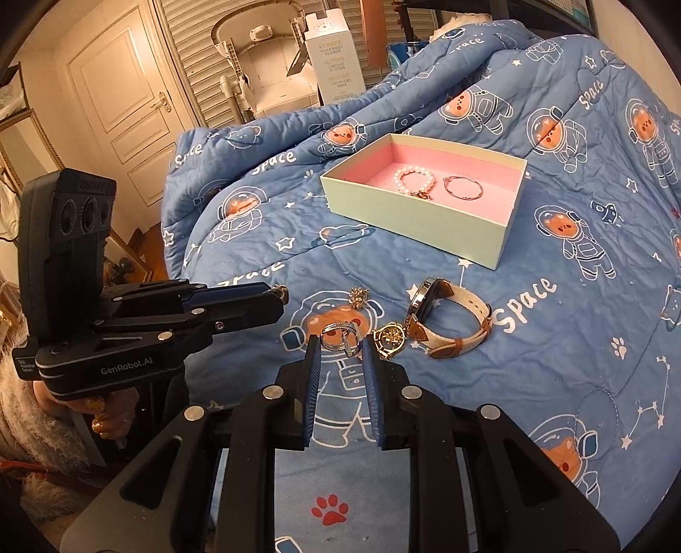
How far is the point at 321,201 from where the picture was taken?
Close to 32.3 cm.
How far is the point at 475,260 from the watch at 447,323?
I'd say 6.7 cm.
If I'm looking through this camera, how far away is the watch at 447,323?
The depth is 18.2 cm.
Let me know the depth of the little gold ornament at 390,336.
It's 18.3 cm away.
